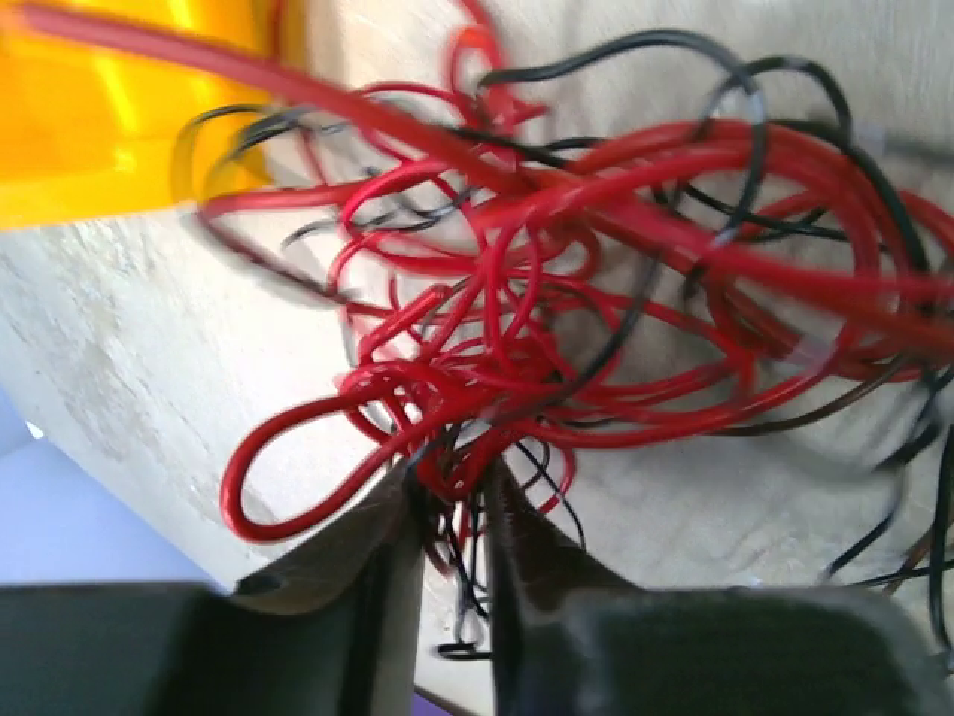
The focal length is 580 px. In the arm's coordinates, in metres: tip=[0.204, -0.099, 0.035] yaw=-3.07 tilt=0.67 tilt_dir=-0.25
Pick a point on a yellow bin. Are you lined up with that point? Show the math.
Yellow bin: at (57, 140)
Spot straight below the gripper: (504, 412)
Offset right in the picture ≈ -0.092 m
Offset up in the picture ≈ 0.069 m
Picture right, in the arm's axes = (cos(yaw), sin(yaw)) = (cos(-3.07), sin(-3.07)) = (-0.997, -0.072)
Picture up, in the arm's axes = (-sin(yaw), cos(yaw)) = (0.072, -0.997)
Move = offset right * picture right + offset up * picture up = -0.092 * (-0.997, -0.072) + 0.069 * (0.072, -0.997) = (0.097, -0.062) m
Target = tip + move = (0.204, -0.099) + (0.097, -0.062) = (0.301, -0.161) m
Length of the move = sqrt(0.097^2 + (-0.062)^2) = 0.115 m
Lined up (within 0.02 m)? 0.115 >= 0.02, so no
